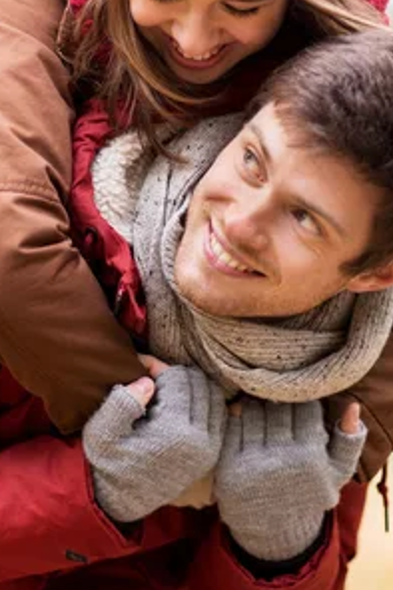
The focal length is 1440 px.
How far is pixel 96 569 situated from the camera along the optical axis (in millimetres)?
2649

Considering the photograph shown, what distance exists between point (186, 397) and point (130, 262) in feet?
0.76

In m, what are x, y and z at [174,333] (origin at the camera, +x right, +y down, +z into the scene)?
(-0.04, 0.06, 2.31)

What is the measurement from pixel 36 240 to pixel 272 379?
1.41ft

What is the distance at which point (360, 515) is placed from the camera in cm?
278

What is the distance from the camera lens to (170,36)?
236cm

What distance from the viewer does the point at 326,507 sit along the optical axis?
7.94 feet

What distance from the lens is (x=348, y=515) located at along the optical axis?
108 inches

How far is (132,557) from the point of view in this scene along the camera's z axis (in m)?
2.67

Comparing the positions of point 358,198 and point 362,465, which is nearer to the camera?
point 358,198

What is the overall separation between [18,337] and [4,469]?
1.02 feet

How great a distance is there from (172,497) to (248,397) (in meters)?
0.21

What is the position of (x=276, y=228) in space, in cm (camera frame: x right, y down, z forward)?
(12, -10, 212)

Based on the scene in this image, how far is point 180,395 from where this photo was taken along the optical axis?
226 cm

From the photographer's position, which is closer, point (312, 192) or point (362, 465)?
point (312, 192)

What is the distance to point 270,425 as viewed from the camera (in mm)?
2358

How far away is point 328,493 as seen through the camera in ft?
7.86

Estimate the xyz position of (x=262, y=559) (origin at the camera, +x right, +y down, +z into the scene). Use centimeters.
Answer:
(11, 46, 251)

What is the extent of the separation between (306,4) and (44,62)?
0.44 metres

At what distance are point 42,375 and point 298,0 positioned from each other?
28.2 inches
